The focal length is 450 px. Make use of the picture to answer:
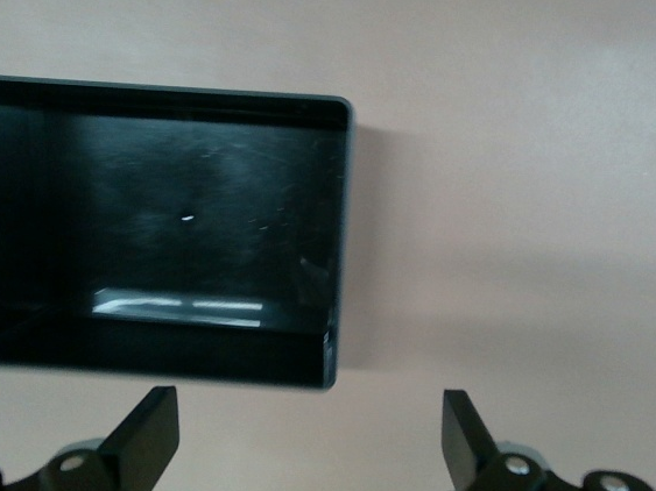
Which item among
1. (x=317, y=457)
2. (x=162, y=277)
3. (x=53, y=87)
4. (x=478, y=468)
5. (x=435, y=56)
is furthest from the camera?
(x=317, y=457)

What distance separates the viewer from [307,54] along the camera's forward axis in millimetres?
422

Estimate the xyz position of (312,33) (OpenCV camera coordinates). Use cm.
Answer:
(-1.4, -19.9, 41.7)

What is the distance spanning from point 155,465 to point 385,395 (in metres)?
0.390

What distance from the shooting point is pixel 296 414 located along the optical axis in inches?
19.99

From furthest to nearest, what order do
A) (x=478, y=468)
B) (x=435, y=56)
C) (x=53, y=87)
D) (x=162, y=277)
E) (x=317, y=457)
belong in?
1. (x=317, y=457)
2. (x=162, y=277)
3. (x=435, y=56)
4. (x=53, y=87)
5. (x=478, y=468)

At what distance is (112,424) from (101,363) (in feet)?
0.516

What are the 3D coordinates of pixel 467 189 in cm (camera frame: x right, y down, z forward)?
(13.9, -5.6, 44.1)

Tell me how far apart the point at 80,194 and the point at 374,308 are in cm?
32.4

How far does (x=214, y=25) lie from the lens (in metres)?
0.421

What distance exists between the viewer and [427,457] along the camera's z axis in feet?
1.673

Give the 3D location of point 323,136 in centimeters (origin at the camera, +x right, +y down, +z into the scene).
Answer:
(-0.4, -10.6, 43.6)

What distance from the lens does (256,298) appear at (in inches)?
18.88

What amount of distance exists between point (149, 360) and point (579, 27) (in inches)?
19.76

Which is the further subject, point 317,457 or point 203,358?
point 317,457

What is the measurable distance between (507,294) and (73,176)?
461mm

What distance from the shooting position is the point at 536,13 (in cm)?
40.2

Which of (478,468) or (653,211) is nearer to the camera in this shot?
(478,468)

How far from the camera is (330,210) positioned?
45.3cm

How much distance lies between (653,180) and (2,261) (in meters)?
0.631

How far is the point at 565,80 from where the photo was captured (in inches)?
16.28

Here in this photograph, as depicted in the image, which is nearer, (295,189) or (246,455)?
(295,189)

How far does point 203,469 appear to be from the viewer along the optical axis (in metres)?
0.530
